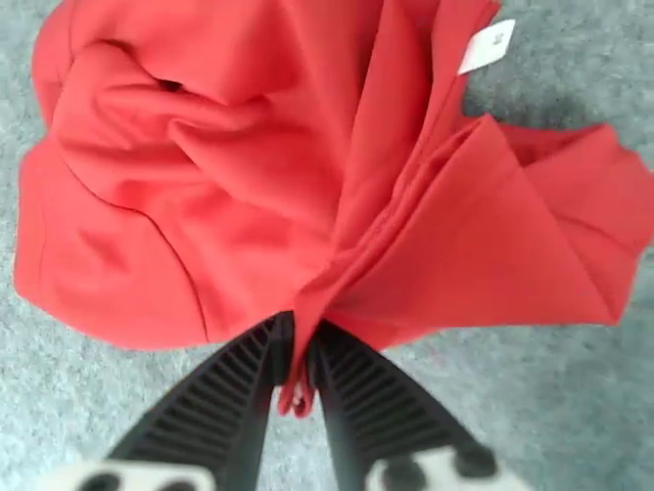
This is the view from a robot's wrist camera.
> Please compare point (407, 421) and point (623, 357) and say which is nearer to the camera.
point (407, 421)
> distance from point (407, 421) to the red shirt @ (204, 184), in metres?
0.143
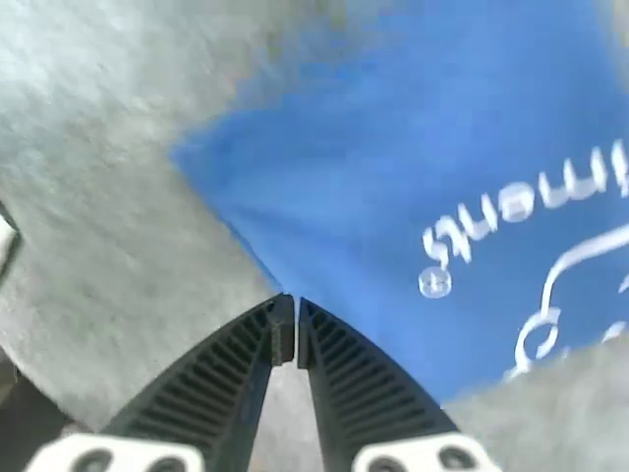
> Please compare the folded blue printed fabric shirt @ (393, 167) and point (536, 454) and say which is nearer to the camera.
folded blue printed fabric shirt @ (393, 167)
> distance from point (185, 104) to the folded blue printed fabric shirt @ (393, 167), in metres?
0.084
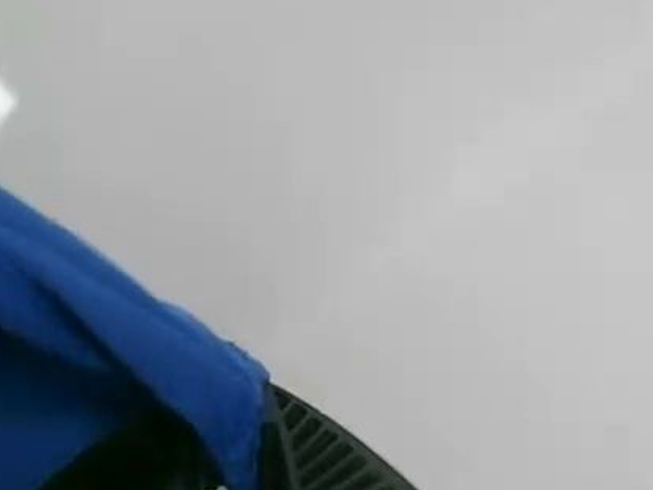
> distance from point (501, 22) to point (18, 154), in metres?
0.426
